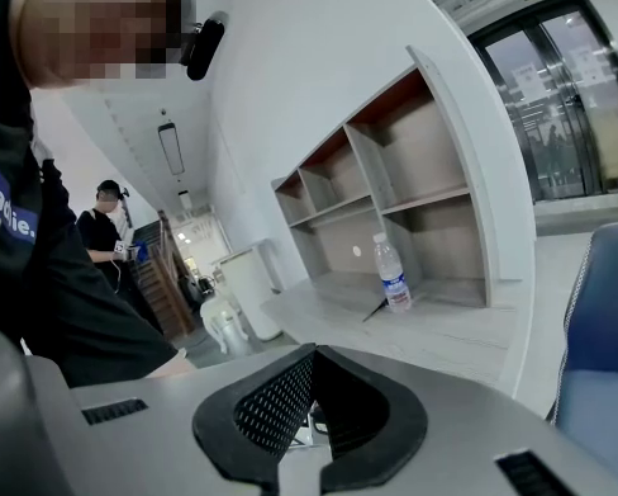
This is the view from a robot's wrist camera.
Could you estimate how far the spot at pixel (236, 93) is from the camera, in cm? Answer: The spot at pixel (236, 93) sits about 118.5 cm away.
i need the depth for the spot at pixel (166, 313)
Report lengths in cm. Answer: Approximately 261.5 cm.
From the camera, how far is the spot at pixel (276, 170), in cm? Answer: Roughly 114.9 cm.
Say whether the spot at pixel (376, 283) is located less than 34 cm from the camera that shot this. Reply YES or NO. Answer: NO.
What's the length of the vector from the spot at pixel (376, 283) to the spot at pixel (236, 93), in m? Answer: Estimated: 1.616 m.
